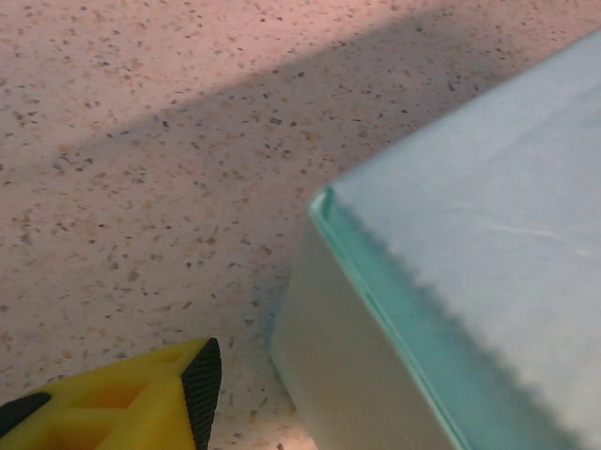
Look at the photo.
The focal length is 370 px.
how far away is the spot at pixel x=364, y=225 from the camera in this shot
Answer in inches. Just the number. 2.2
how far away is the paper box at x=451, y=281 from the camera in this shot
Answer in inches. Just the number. 2.1
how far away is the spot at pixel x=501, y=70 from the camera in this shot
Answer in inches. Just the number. 8.0
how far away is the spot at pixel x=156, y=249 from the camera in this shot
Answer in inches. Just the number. 5.1
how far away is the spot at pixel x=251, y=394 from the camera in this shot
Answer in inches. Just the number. 4.9
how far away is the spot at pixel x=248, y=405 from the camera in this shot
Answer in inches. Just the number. 4.9
